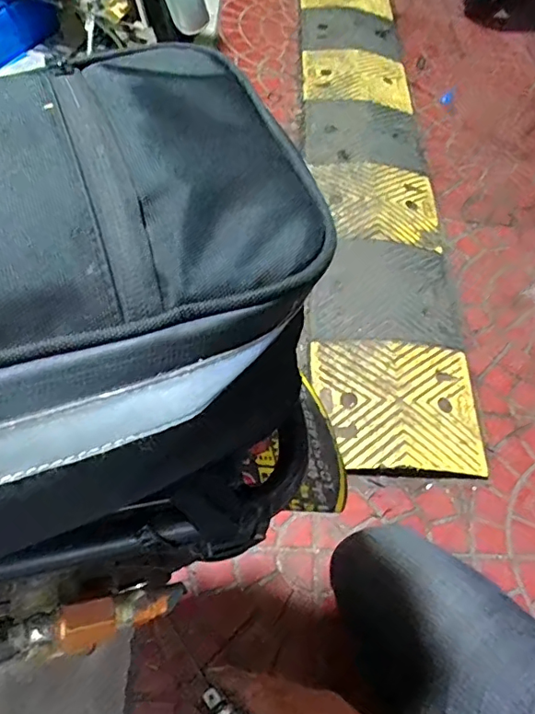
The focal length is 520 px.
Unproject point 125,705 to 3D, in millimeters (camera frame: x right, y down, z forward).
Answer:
(-180, 444, 678)

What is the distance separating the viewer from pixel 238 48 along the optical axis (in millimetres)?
1478

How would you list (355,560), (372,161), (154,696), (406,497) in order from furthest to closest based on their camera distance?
(372,161) > (406,497) > (154,696) > (355,560)

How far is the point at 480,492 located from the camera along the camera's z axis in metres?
0.86

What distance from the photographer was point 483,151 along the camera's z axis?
136.5cm

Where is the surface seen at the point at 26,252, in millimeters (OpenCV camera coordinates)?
(-70, -30, 155)

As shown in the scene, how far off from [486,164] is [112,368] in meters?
1.43

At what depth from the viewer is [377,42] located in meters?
1.69

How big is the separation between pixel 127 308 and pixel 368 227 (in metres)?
1.02

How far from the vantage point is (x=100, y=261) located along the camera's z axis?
16.1 centimetres

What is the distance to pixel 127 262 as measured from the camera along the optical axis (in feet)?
0.54

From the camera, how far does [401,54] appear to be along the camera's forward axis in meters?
1.65

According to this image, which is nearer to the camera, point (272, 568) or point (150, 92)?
point (150, 92)

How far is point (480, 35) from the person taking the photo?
1.85m

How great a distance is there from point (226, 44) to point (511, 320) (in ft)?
3.60

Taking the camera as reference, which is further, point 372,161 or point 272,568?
point 372,161

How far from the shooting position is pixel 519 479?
89.3 centimetres

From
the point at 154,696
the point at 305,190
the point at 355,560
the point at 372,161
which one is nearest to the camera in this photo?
the point at 305,190

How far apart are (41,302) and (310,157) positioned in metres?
1.19

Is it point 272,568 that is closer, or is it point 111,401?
point 111,401

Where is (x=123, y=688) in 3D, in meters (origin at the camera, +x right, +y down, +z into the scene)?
(-0.185, 0.428, 0.686)

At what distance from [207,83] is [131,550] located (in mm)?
203

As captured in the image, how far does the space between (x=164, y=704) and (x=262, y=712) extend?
332mm
